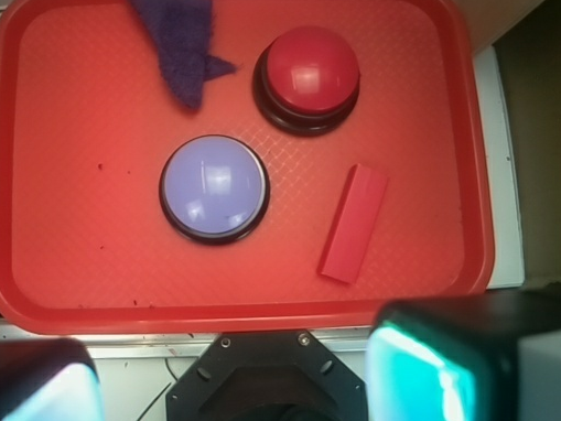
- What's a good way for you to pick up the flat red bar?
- Line up your fingers with its two long sides and grip it gently around the middle.
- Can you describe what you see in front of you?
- I see a red tray holding a purple cloth, two domed push buttons, one red and one purple, and a red rectangular block, with parts of my gripper at the bottom edge.
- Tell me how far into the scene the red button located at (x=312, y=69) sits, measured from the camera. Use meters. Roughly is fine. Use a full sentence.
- Relative to the camera, the red button located at (x=312, y=69) sits at a depth of 0.28 m.
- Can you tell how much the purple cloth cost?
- No, I can't tell its price.
